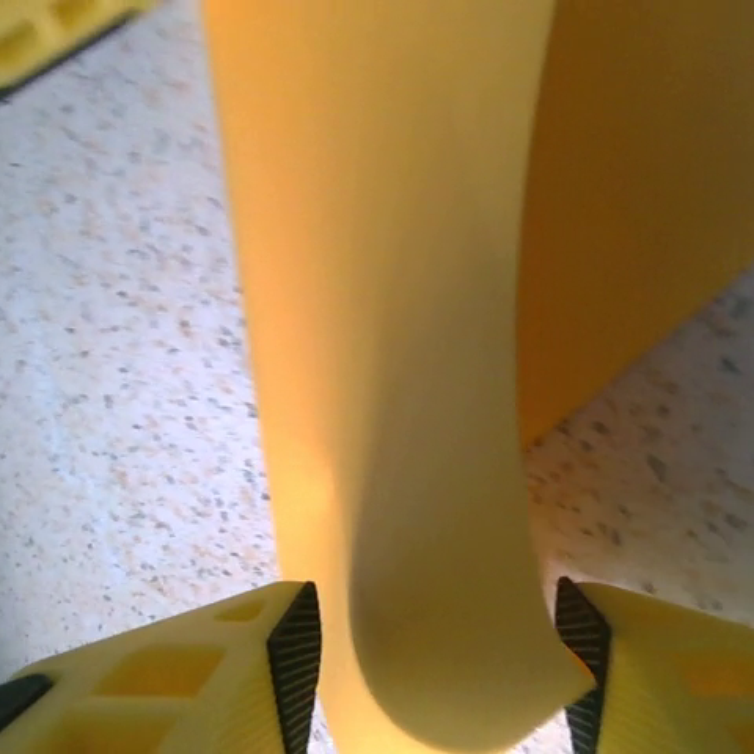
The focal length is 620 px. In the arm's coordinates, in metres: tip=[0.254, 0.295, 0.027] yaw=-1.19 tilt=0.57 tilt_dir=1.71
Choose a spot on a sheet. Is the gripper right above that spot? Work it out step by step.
Sheet: at (380, 314)
Spot straight below the gripper: (493, 551)
Offset right in the picture ≈ -0.023 m
Offset up in the picture ≈ 0.040 m
Picture right, in the arm's axes = (cos(yaw), sin(yaw)) = (cos(-1.19), sin(-1.19)) = (0.372, -0.928)
Picture up, in the arm's axes = (-sin(yaw), cos(yaw)) = (0.928, 0.372)
Move = offset right · picture right + offset up · picture up = -0.023 · (0.372, -0.928) + 0.040 · (0.928, 0.372) = (0.029, 0.036) m
Target = tip + move = (0.254, 0.295) + (0.029, 0.036) = (0.283, 0.331) m
Length of the move = √(0.029² + 0.036²) = 0.046 m
Lined up (within 0.02 m)? 0.046 ≥ 0.02, so no
